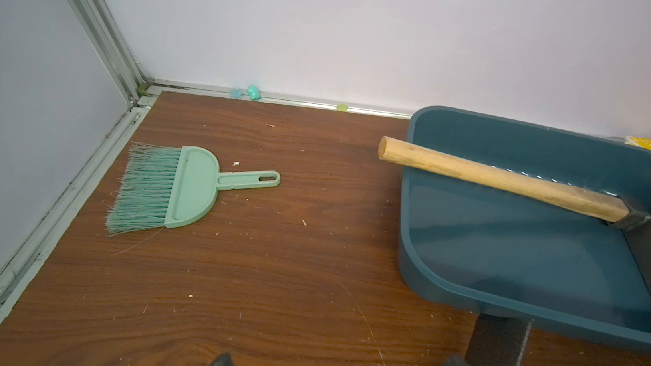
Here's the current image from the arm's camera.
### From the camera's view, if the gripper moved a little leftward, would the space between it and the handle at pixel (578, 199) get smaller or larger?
Larger.

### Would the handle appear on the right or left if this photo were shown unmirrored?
Right.

